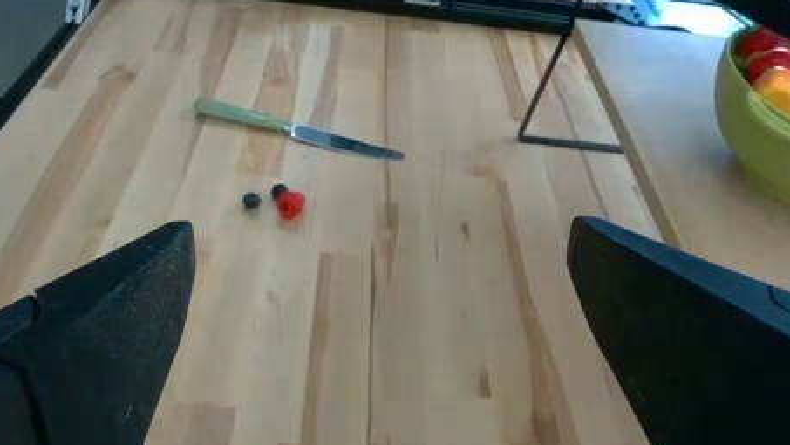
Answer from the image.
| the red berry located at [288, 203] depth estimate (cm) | 50 |
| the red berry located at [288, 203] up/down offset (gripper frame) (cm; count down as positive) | +16 |
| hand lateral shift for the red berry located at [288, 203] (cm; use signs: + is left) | +6 |
